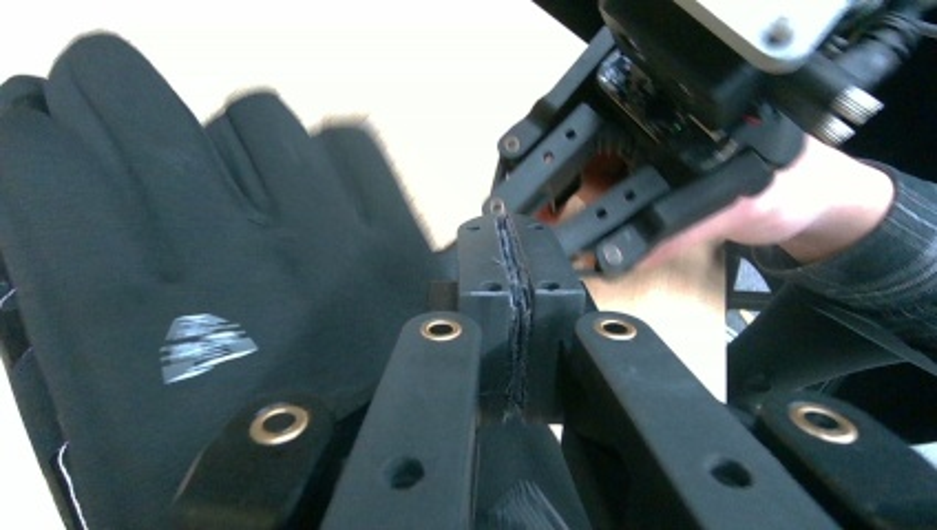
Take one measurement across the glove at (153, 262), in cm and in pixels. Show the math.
True size ~ 13.7 cm
Endpoints: (29, 340), (364, 130)
Apparent size = sqrt((364 - 29)**2 + (340 - 130)**2) = 395 px
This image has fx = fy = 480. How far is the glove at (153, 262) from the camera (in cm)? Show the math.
Distance from the camera = focal length * true size / apparent size = 480 * 13.7 / 395 = 16.6 cm
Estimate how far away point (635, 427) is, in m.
0.056
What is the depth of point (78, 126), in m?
0.157
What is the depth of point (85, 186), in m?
0.148
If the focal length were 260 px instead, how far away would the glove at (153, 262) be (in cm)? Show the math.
Distance from the camera = focal length * true size / apparent size = 260 * 13.7 / 395 = 9.0 cm
